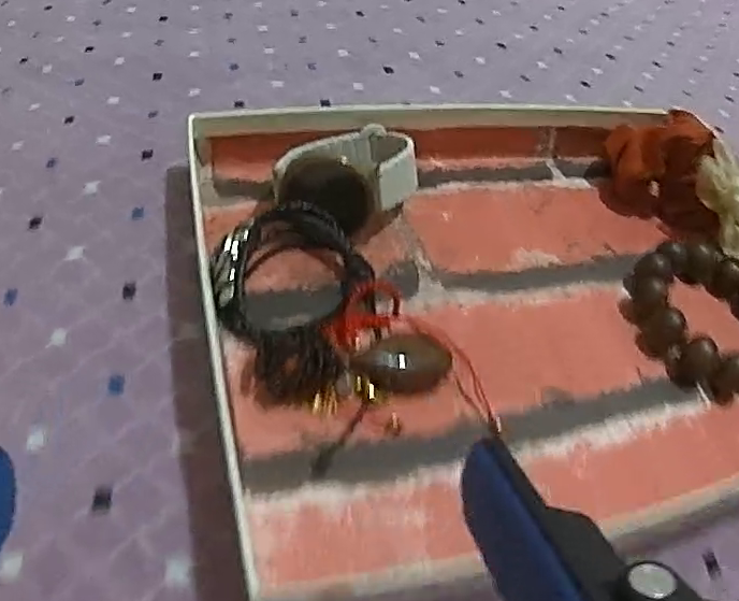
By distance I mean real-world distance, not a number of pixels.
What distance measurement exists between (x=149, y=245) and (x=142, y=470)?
0.389 feet

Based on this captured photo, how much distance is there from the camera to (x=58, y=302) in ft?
0.85

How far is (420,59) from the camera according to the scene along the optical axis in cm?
46.2

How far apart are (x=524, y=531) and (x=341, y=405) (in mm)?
152

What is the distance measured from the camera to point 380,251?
0.31 m

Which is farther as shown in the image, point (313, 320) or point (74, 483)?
point (313, 320)

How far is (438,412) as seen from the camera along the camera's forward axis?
24.6 cm

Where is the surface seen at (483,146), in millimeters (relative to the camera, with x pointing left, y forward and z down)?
(-68, 372, -87)

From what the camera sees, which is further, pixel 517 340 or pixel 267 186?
pixel 267 186

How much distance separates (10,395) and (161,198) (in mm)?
132

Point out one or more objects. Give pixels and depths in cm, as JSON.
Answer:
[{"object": "tray", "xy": [404, 516], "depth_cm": 21.3}]

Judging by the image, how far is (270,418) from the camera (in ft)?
0.76

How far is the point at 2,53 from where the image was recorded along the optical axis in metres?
0.43

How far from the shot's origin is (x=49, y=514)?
0.19 metres

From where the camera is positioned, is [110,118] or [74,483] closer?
[74,483]

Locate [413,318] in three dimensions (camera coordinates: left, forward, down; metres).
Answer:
(-0.018, 0.279, 0.008)

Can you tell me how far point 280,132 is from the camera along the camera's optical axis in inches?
12.97
